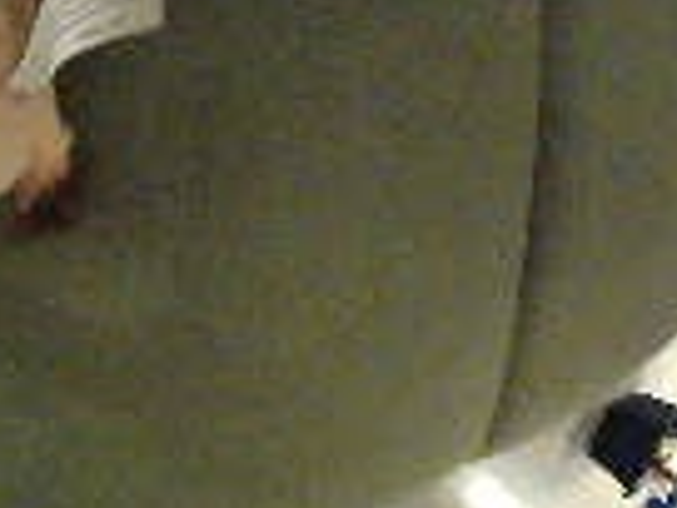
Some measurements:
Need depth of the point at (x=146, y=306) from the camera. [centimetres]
13.0 centimetres

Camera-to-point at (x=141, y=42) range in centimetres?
10.6 centimetres

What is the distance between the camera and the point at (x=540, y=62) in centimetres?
18.3 centimetres

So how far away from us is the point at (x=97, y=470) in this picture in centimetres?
13.6 centimetres

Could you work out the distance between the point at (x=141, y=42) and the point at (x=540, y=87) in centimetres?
20.3 centimetres

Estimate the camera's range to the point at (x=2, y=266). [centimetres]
10.3 centimetres

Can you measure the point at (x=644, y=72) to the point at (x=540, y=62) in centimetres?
16.2 centimetres

